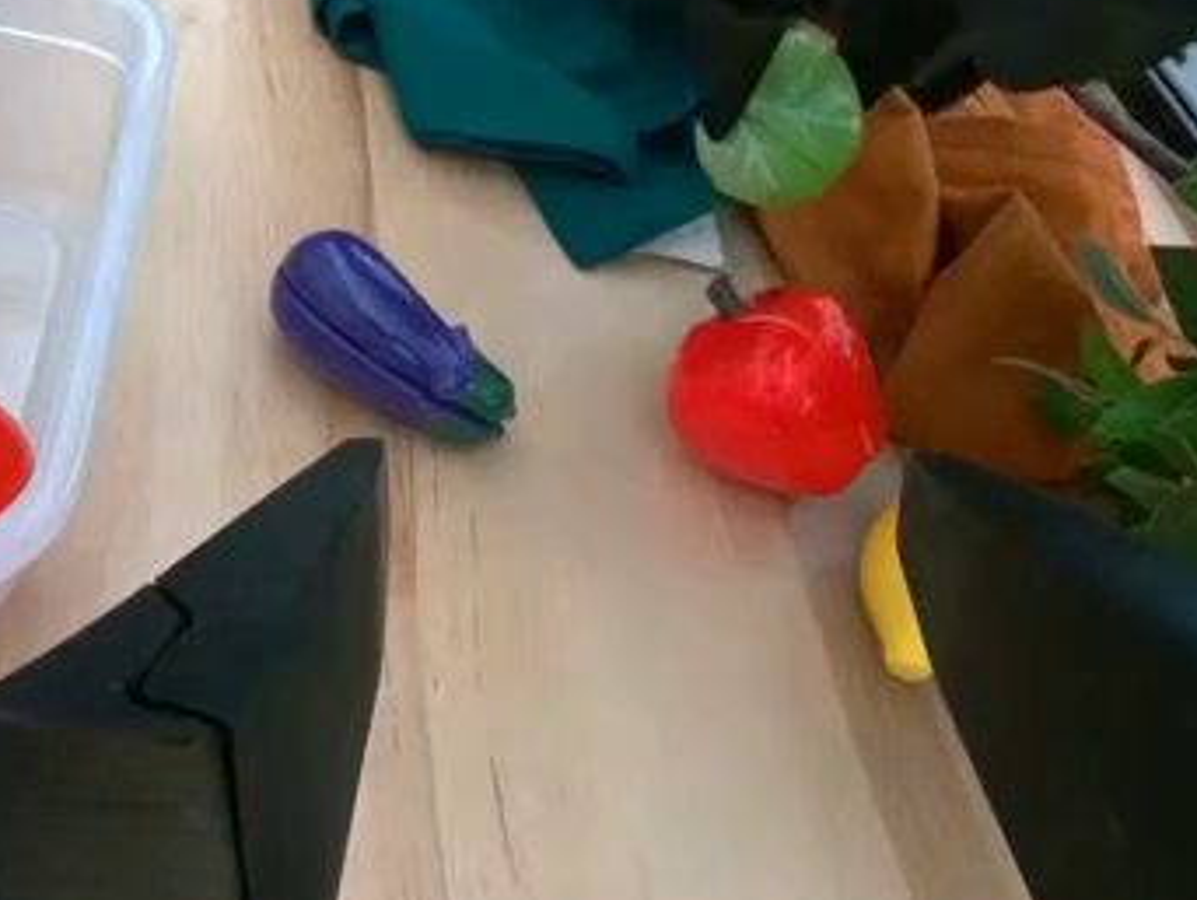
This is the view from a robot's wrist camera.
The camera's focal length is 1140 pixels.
How much distance separates the camera from the dark green cloth in millimeters? Number only. 420
How much distance separates the camera from the red pepper in millimeters? Number only. 308
How much distance separates the camera from the purple eggplant in millimeters? Number only. 301
Looking at the picture, what's the actual width of the purple eggplant in millimeters? Number only. 31
Across, is the red pepper bigger than 41 millimeters? (yes/no) Yes.
Actual length of the purple eggplant, please. Give it in millimeters. Number only. 72
